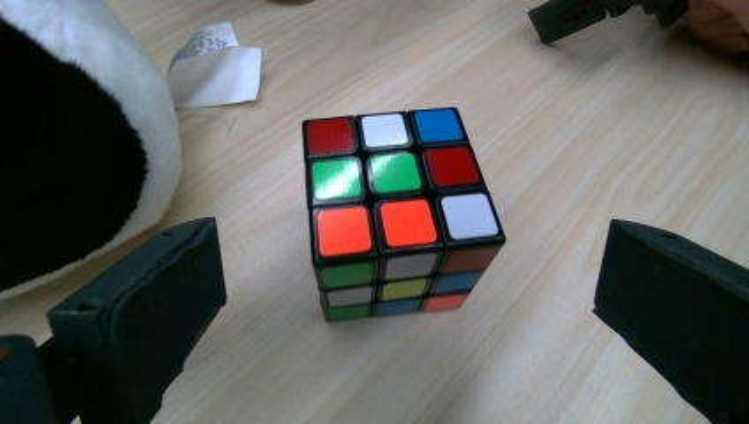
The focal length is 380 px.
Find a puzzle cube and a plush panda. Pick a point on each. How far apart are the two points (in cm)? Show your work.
Puzzle cube: at (407, 234), depth ≈ 10.9 cm
Plush panda: at (89, 131), depth ≈ 11.8 cm
Gap in the image plane ≈ 10.3 cm
Depth gap = 11.8 − 10.9 = 0.9 cm
Straight-line distance = √(gap in the image plane² + depth gap²) = √(10.3² + 0.9²) = 10.3 cm
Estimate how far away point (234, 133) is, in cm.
20.5
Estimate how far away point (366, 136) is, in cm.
12.8
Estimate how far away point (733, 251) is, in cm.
17.6
